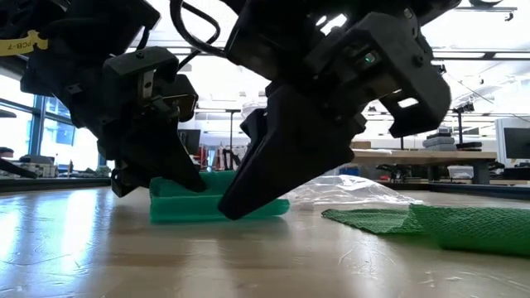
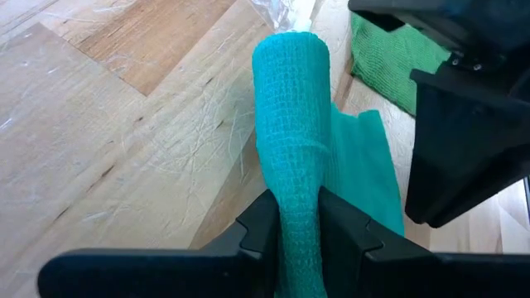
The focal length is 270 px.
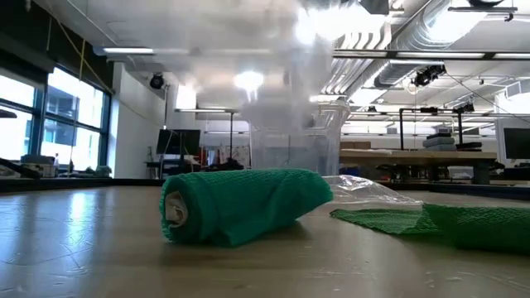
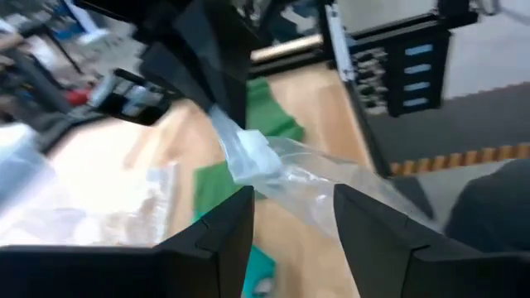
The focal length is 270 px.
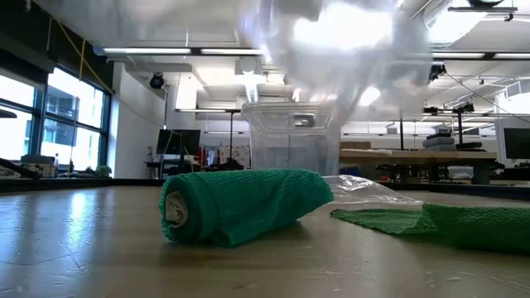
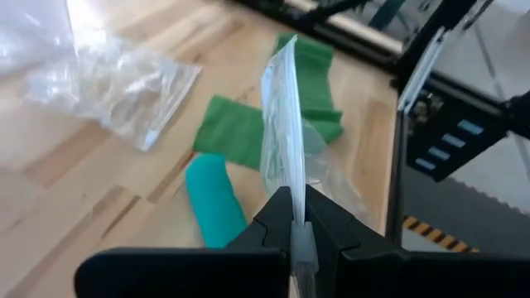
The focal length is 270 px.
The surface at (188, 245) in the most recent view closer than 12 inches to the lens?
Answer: Yes
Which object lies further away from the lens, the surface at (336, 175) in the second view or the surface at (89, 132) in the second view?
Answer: The surface at (336, 175) in the second view
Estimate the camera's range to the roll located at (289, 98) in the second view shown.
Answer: About 4 inches
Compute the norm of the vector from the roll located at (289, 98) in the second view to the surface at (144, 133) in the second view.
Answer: About 2 inches
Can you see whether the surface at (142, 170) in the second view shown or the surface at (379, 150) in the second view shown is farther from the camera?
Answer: The surface at (379, 150) in the second view shown
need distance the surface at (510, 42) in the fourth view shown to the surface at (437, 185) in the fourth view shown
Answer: About 54 inches
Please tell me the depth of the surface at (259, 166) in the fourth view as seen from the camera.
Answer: About 6 inches
